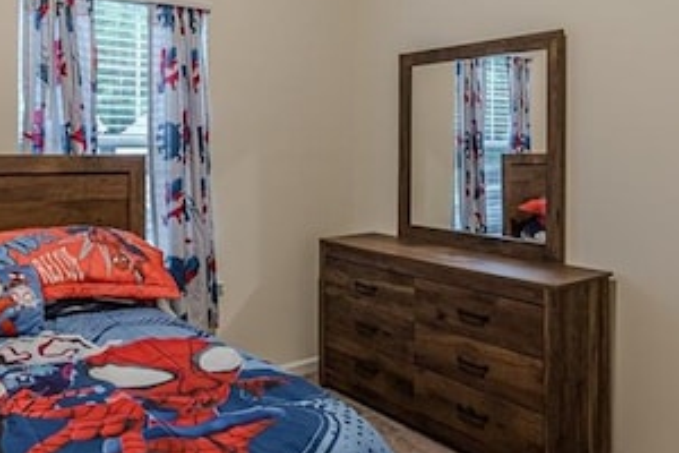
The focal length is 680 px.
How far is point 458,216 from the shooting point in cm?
325

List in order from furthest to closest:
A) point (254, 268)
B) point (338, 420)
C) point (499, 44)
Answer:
point (254, 268), point (499, 44), point (338, 420)

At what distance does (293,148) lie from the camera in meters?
3.62

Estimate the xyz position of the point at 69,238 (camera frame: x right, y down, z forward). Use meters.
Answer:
(-0.99, 0.04, 2.51)

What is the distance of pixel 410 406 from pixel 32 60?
217cm

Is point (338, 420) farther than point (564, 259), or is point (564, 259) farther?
point (564, 259)

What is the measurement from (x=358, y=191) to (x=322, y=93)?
597mm

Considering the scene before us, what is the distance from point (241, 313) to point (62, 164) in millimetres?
1198

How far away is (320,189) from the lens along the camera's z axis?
3756mm

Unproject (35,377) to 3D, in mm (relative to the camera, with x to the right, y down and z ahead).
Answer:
(-755, 365, 1742)

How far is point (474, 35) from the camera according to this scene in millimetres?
3116

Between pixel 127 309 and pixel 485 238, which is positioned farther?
pixel 485 238

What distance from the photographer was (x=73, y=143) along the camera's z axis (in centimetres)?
285

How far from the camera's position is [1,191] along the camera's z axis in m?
2.68

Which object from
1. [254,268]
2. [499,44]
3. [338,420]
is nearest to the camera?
[338,420]

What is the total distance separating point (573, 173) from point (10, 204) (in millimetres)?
2268

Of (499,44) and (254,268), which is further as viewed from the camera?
(254,268)

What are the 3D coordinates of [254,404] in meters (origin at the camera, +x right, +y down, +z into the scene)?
(-0.19, 0.38, 1.55)

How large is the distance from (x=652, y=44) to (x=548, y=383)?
1.29 metres

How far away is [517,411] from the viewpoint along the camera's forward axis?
260 cm

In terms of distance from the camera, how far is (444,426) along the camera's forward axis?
2910mm

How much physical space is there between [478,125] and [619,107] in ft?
2.23

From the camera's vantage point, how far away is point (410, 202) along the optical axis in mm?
3527
